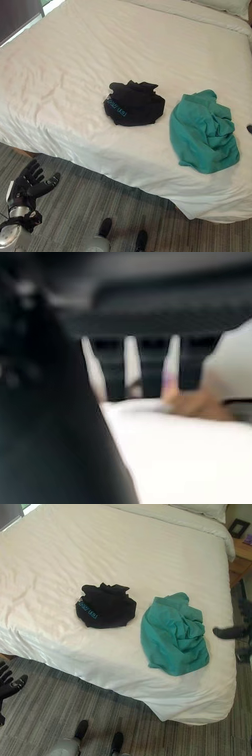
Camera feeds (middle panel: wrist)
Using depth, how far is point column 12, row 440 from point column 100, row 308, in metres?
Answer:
About 0.030 metres.
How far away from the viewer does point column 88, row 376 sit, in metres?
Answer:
Somewhere near 0.062 metres.
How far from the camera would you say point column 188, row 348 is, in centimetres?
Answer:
It's about 13.0 centimetres away.
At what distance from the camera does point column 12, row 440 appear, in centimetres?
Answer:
It's 5.2 centimetres away.
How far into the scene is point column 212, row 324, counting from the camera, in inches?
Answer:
Point column 212, row 324 sits about 3.0 inches away.
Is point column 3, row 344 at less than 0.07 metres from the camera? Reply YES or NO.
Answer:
YES
